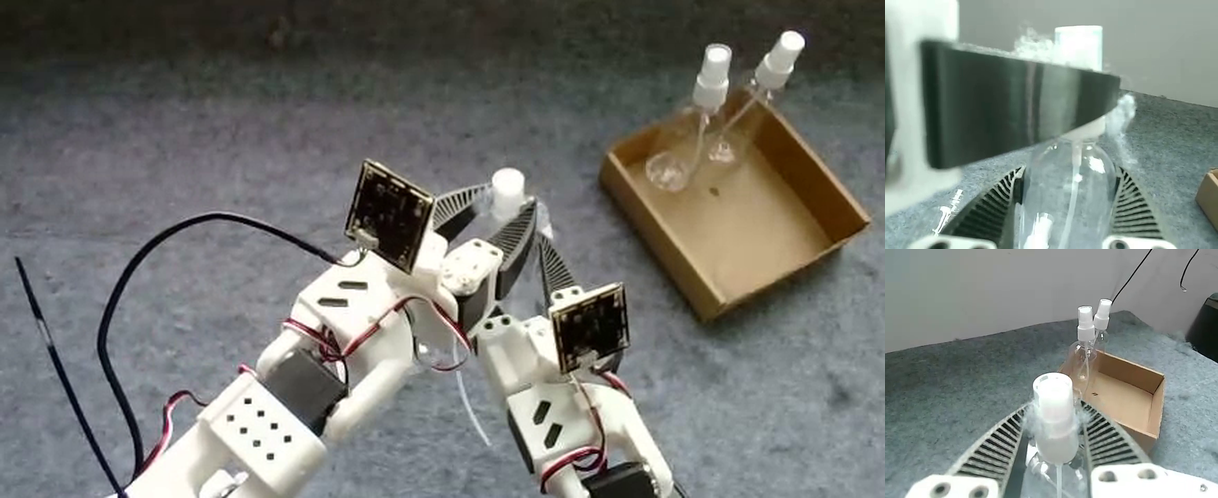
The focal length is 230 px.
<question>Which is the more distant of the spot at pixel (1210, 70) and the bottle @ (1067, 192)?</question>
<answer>spot at pixel (1210, 70)</answer>
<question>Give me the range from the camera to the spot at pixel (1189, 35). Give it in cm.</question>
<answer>37.3</answer>
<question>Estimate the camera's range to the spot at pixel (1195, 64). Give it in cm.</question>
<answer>39.1</answer>
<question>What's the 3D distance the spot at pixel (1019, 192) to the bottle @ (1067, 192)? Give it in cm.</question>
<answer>2.5</answer>
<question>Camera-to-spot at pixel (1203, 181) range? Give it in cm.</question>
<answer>23.5</answer>
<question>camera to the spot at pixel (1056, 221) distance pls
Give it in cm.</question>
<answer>11.1</answer>
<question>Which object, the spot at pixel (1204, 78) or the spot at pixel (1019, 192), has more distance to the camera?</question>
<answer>spot at pixel (1204, 78)</answer>
